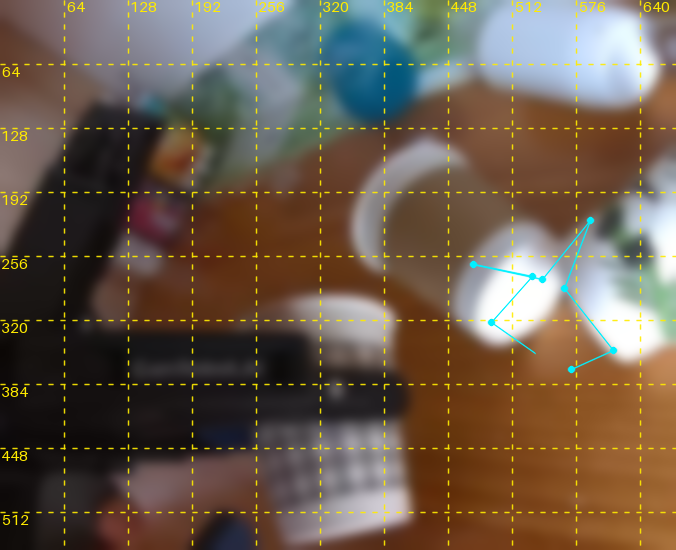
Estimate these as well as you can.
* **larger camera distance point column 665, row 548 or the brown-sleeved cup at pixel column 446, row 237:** The brown-sleeved cup at pixel column 446, row 237.
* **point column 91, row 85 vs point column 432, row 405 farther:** Point column 91, row 85.
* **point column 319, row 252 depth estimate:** 38.6 cm.
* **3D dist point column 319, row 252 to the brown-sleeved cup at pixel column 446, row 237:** 18.7 cm.
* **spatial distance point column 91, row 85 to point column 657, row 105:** 69.9 cm.
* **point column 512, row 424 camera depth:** 20.9 cm.
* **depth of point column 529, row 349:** 22.1 cm.
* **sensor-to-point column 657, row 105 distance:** 22.9 cm.
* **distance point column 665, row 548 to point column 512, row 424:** 8.5 cm.
